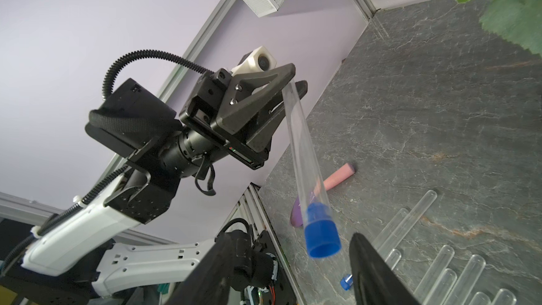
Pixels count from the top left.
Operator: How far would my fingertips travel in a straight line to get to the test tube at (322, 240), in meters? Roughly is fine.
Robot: 0.02m.
